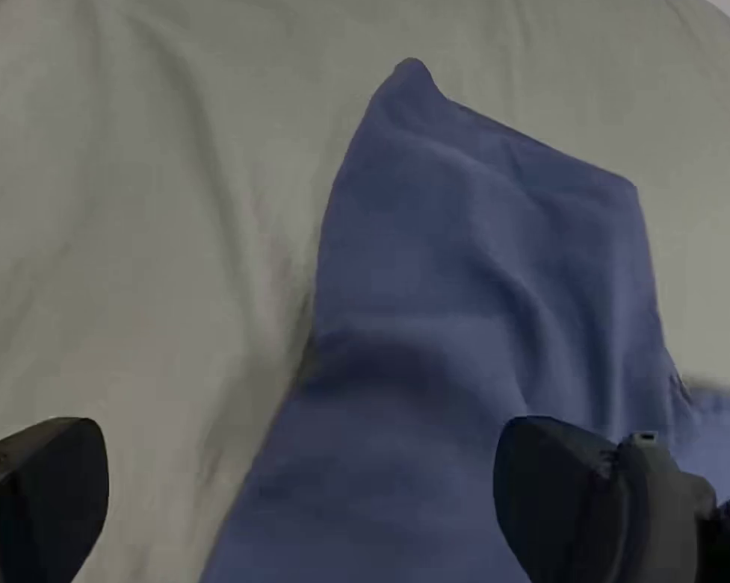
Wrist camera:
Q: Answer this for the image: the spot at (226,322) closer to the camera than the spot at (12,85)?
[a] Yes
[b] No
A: a
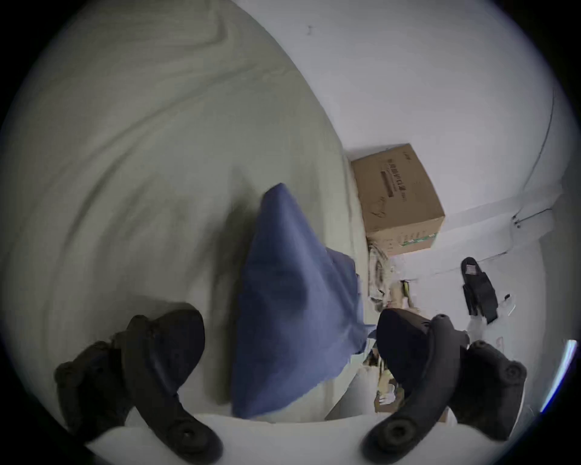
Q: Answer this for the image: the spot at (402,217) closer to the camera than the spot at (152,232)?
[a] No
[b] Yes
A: a
